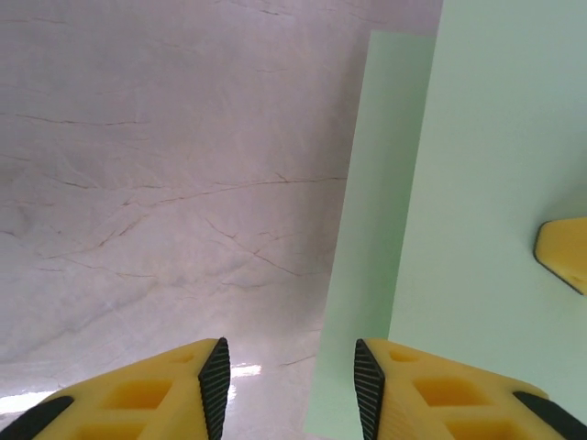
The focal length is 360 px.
Looking through the camera, the point at column 423, row 347 is about 12.9cm away.
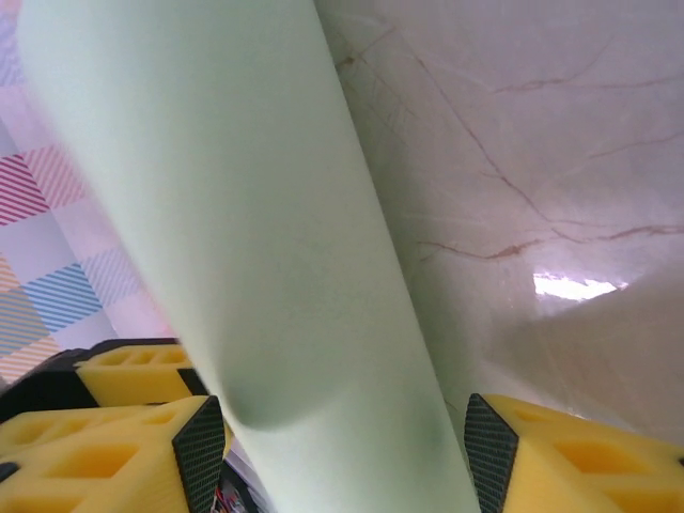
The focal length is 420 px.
Looking through the camera, the point at column 477, row 421 is about 8.5cm away.
